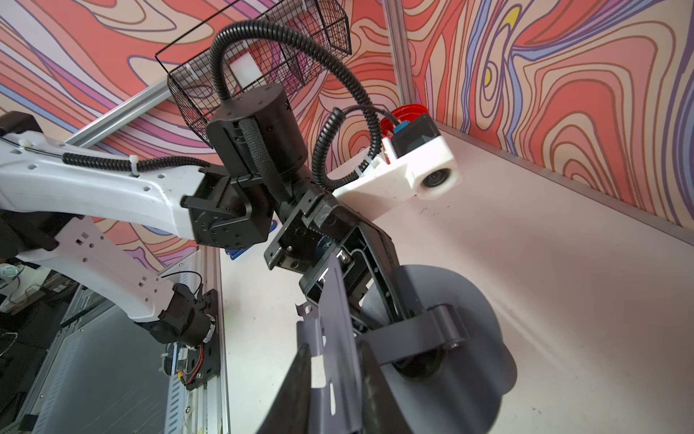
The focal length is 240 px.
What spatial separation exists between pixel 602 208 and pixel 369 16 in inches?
25.29

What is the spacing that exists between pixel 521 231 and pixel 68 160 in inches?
24.43

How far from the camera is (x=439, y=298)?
13.4cm

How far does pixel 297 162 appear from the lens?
8.78 inches

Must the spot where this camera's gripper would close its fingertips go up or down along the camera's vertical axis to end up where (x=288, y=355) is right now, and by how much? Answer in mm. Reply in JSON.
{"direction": "down", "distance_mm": 187}

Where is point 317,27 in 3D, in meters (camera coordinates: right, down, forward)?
(-0.042, -0.427, 0.589)

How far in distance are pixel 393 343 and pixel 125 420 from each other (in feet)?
2.147

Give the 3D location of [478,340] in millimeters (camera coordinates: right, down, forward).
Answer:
(70, 56, 118)

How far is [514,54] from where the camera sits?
1.474 ft

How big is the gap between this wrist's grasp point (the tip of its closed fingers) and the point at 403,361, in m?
0.054

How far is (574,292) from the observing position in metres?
0.345

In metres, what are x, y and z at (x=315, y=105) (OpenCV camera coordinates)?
(-0.056, -0.301, 0.703)

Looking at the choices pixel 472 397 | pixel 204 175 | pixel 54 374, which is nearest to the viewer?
pixel 472 397

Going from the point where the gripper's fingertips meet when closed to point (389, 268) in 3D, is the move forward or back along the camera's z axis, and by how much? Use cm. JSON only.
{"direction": "forward", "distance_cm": 6.3}

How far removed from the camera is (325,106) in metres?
0.714

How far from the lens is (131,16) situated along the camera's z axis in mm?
471

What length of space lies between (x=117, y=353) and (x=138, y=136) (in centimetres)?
50.2

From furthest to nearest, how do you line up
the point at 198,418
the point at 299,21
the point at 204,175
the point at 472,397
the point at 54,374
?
the point at 54,374 > the point at 299,21 > the point at 198,418 > the point at 204,175 > the point at 472,397

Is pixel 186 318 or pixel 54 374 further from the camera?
pixel 54 374

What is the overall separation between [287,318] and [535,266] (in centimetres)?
44.6

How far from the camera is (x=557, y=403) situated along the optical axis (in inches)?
11.28

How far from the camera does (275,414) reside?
0.212 feet

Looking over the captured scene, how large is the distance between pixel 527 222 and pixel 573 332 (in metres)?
0.176

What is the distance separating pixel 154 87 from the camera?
0.518 m

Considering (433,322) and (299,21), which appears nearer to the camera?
(433,322)

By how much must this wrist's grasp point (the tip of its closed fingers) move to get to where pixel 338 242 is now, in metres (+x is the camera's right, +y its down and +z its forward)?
(0.002, -0.034, 0.078)

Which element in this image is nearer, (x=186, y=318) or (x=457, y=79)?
(x=186, y=318)
